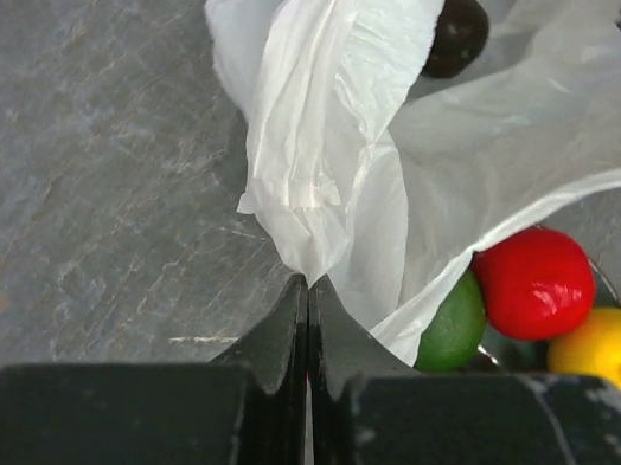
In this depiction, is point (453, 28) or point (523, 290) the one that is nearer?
point (523, 290)

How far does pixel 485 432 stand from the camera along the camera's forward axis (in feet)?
0.102

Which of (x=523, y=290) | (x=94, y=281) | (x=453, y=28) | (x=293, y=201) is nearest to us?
(x=293, y=201)

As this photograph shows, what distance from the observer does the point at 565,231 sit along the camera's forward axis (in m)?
0.379

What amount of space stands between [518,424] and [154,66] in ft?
1.322

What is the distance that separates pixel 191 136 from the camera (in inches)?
14.68

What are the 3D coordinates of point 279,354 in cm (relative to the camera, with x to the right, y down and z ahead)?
(-0.6, 2.2, 8.5)

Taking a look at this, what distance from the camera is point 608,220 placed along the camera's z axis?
0.382 metres

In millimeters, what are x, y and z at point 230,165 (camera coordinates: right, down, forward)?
(-64, -54, 372)

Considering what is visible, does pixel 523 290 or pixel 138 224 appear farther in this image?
pixel 138 224

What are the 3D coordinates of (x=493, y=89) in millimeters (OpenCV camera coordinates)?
(143, -112, 358)

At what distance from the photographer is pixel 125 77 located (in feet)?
1.232

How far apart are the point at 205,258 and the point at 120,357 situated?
0.097 metres

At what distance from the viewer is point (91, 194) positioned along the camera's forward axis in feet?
1.192

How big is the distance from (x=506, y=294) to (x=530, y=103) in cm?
15.4

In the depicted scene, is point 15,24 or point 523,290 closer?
point 523,290

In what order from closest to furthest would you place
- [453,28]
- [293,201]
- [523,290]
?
[293,201] < [523,290] < [453,28]

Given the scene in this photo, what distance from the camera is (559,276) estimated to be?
0.287 m

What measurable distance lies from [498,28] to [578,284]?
9.29 inches

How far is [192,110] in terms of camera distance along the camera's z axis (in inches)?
14.77

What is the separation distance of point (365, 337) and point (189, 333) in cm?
28.6

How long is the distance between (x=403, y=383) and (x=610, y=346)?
320mm

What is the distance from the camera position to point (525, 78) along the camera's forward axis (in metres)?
0.359
